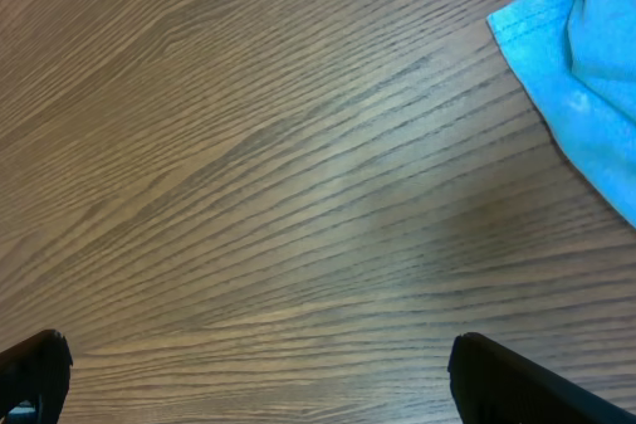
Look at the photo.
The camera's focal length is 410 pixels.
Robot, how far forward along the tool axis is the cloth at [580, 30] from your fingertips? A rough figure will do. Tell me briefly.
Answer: About 5 inches, forward only.
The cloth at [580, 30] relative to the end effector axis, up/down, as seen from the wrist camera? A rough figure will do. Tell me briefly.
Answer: Should be 3 inches up.
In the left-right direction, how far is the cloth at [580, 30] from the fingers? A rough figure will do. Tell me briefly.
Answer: 6 inches to the right, roughly.
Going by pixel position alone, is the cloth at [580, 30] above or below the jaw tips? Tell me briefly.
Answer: In the frame, the cloth at [580, 30] is above the jaw tips.
